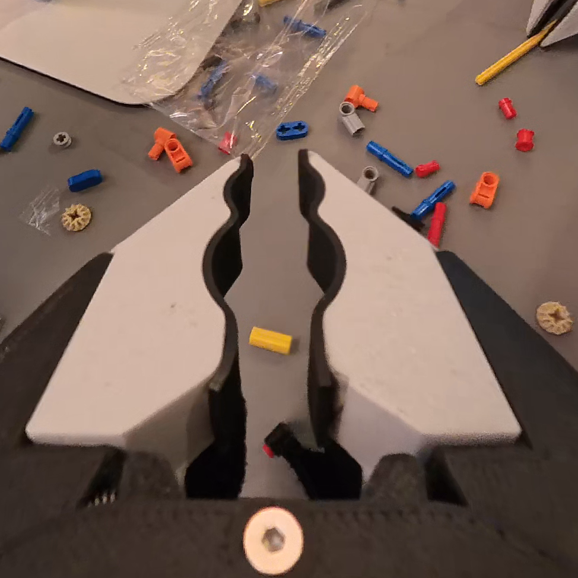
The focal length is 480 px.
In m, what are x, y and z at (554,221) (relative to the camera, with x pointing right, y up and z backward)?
(0.116, 0.031, -0.210)

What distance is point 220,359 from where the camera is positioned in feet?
0.249

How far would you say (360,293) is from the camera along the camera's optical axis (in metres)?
0.087

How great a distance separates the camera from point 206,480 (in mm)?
187

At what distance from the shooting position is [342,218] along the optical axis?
4.08 inches

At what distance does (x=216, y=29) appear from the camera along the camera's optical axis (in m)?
0.236

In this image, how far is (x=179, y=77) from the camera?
0.746ft

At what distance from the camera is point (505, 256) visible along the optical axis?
20.6 centimetres

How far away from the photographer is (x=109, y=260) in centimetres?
9.2

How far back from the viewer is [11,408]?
69 mm

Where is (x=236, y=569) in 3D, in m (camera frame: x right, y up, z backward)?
(-0.005, -0.027, -0.053)

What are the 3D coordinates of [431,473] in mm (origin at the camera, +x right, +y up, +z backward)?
(18, -23, -67)
